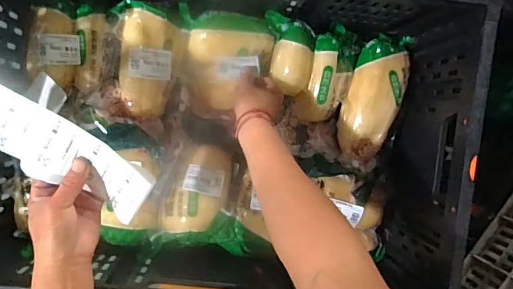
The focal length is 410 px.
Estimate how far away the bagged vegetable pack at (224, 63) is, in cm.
59.3
